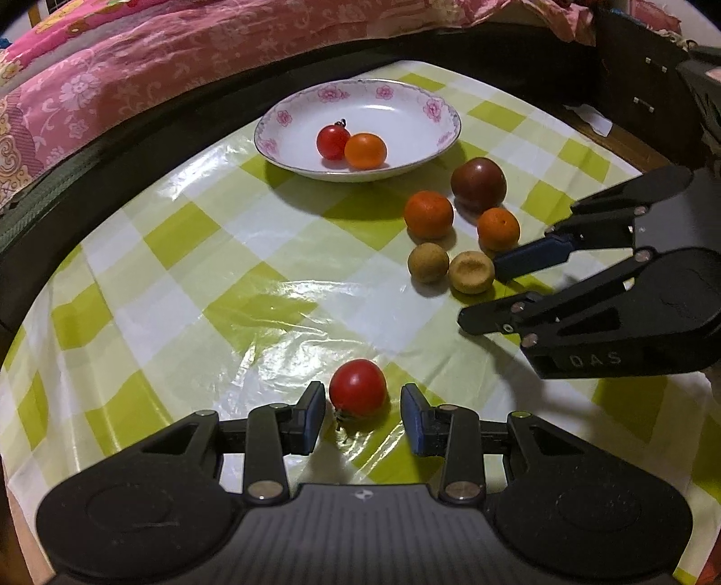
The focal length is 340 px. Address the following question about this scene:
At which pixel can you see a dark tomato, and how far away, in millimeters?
[479,183], 215 millimeters

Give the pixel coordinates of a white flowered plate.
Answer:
[289, 158]

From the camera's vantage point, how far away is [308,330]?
0.636ft

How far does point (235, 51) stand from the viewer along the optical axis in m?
0.255

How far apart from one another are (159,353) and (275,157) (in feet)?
0.572

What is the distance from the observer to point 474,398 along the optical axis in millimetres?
169

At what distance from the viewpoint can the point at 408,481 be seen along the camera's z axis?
147 millimetres

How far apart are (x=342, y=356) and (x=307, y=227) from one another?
0.344 feet

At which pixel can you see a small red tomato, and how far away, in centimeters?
(332, 141), 24.8 centimeters

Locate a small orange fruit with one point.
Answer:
(365, 151)

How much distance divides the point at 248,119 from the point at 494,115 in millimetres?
277

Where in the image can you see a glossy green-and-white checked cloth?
(253, 279)

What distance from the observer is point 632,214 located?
11.7cm

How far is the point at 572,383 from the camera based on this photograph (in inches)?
6.62

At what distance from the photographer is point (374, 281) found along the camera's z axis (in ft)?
0.689

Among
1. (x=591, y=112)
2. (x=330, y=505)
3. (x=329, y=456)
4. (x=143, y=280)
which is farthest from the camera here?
(x=591, y=112)

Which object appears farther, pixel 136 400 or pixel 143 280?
pixel 143 280

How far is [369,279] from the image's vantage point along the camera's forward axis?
0.693 ft

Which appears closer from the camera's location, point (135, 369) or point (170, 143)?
point (135, 369)

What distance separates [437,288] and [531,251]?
6.3 cm

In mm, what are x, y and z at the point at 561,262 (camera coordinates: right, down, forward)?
(109, -27, 160)

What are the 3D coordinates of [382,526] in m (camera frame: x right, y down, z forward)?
(0.003, 0.037, 0.049)
